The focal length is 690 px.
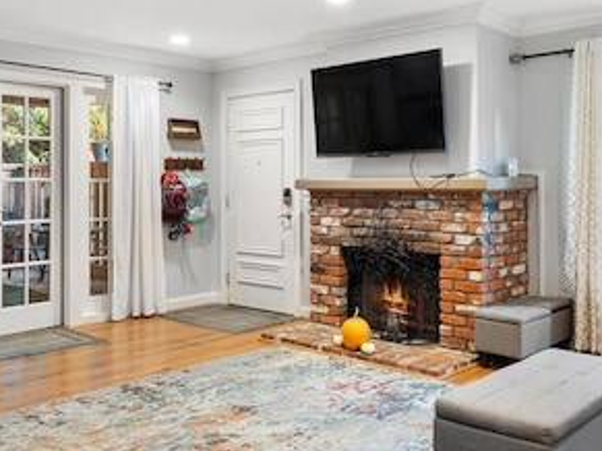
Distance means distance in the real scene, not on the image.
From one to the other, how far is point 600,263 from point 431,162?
1348 millimetres

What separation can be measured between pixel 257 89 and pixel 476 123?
96.0 inches

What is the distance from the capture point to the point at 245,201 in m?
6.57

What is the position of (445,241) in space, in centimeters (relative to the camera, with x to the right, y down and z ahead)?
(102, 11, 478)

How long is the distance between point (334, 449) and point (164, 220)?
3754 millimetres

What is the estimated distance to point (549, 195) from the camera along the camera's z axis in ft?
16.1

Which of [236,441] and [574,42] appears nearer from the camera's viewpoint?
[236,441]

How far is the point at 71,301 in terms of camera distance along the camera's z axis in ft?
19.3

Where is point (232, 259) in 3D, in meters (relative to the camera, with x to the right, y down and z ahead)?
(-0.65, 0.32, 6.74)

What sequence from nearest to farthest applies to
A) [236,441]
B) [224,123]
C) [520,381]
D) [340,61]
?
[520,381]
[236,441]
[340,61]
[224,123]

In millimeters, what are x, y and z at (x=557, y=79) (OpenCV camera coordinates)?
(1845, -1047, 4800)

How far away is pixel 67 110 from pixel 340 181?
2.37 meters

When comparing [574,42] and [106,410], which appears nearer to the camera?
[106,410]

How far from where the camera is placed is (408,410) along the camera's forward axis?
357 cm

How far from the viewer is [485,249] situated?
4.61 meters

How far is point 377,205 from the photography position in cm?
523

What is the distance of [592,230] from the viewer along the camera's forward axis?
452 cm

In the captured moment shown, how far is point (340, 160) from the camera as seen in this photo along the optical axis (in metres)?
5.59

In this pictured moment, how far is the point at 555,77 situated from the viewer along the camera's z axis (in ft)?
15.8

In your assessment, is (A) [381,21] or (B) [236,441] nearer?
(B) [236,441]

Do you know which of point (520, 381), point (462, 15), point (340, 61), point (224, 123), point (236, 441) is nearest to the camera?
point (520, 381)

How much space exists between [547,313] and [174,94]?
12.8ft

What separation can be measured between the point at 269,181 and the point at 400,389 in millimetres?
2899
